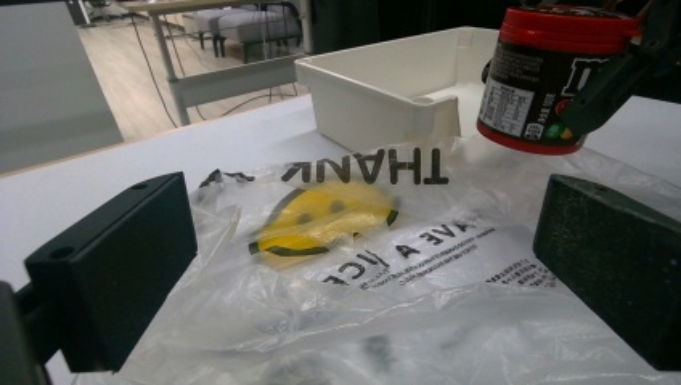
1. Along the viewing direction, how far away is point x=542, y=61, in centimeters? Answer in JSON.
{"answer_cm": 18.1}
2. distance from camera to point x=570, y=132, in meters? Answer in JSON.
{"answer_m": 0.196}
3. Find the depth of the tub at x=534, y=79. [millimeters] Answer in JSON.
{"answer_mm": 186}
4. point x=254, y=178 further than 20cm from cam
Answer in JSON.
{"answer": true}
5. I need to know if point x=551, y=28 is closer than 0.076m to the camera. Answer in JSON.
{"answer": false}
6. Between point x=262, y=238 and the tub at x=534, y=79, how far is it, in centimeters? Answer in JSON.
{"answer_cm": 19.5}
